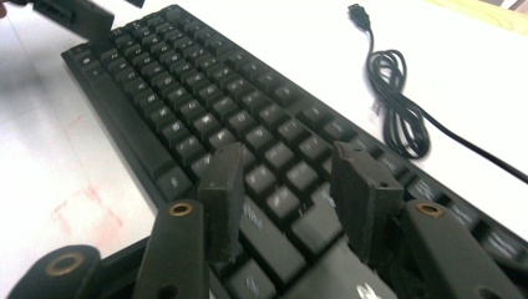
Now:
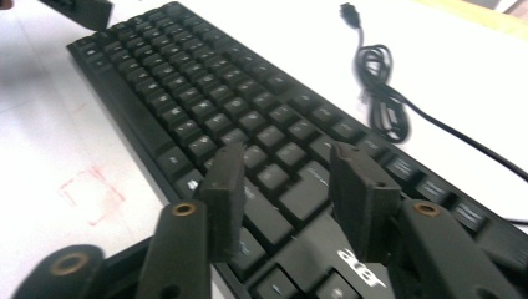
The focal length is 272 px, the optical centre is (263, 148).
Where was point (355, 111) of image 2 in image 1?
[368, 123]
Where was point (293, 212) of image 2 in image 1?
[306, 244]
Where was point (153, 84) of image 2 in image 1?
[152, 95]
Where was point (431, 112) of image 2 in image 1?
[449, 124]
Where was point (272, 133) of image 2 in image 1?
[280, 152]
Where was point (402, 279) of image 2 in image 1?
on the gripper
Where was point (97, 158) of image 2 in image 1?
[94, 177]
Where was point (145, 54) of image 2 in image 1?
[143, 62]
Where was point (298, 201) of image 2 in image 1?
[311, 230]
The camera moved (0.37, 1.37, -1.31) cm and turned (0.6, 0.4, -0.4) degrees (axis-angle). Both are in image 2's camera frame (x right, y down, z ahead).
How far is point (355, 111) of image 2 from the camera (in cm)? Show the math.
In image 1: (368, 123)
Lens distortion: small
Corrected for the turn = (368, 123) rotated by (-0.6, -0.4, 0.4) degrees = (366, 127)
Shift in y = 127 - 111 = 16 px
Pixels from centre = 127 - 148 = -21 px
Depth = (focal length * move down - pixels from centre * move ahead) / shift = (272 * 1.37 - (-21) * (-1.31)) / 16 = (372.64 - 27.51) / 16 = 345.13 / 16 = 21.6 cm
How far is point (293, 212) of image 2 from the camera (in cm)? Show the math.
In image 1: (306, 244)
Lens distortion: small
Corrected for the turn = (306, 244) rotated by (-0.6, -0.4, 0.4) degrees = (304, 247)
Shift in y = 247 - 212 = 35 px
Pixels from centre = 247 - 148 = 99 px
Depth = (focal length * move down - pixels from centre * move ahead) / shift = (272 * 1.37 - 99 * (-1.31)) / 35 = (372.64 - (-129.69)) / 35 = 502.33 / 35 = 14.4 cm
